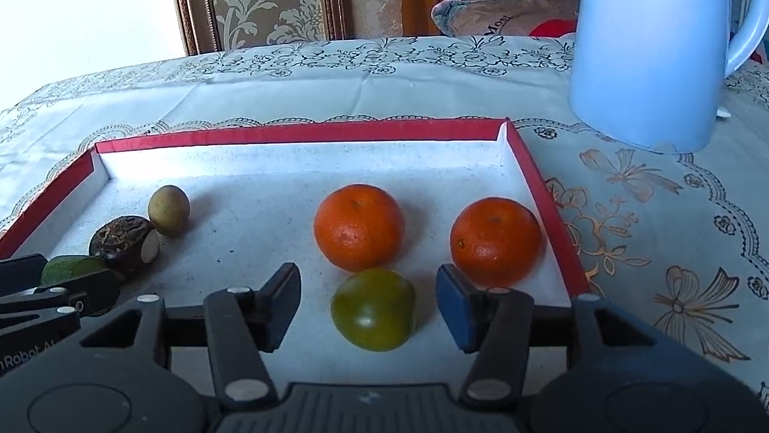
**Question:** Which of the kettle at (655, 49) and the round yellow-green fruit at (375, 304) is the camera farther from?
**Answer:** kettle

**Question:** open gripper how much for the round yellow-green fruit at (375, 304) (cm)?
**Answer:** 3.2

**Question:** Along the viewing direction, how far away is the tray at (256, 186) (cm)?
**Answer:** 26.6

